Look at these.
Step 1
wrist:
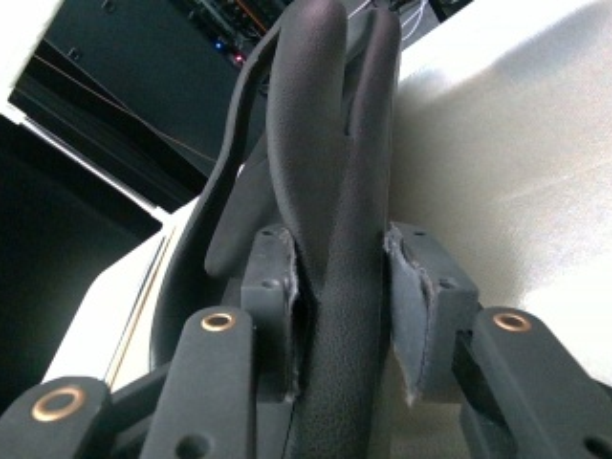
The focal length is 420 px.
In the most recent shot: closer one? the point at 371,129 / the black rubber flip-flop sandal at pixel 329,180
black rubber flip-flop sandal at pixel 329,180

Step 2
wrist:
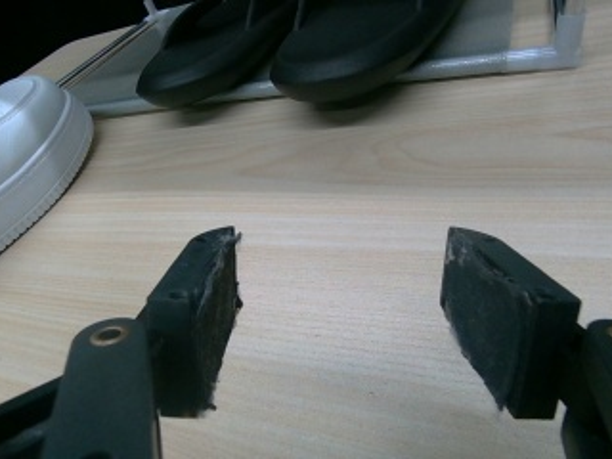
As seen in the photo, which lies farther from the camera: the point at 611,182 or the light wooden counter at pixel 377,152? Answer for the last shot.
light wooden counter at pixel 377,152

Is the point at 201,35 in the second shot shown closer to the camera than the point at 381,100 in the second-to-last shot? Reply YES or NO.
NO

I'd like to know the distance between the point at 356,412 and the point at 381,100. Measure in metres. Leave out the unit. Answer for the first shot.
0.12

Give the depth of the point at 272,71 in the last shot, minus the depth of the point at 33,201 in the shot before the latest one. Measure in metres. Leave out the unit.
-1.10

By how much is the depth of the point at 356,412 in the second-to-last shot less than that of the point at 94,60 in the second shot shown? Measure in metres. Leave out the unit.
0.42

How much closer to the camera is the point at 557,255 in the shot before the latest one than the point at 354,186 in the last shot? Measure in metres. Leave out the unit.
0.06

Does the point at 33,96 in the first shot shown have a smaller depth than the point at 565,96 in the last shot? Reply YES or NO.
NO

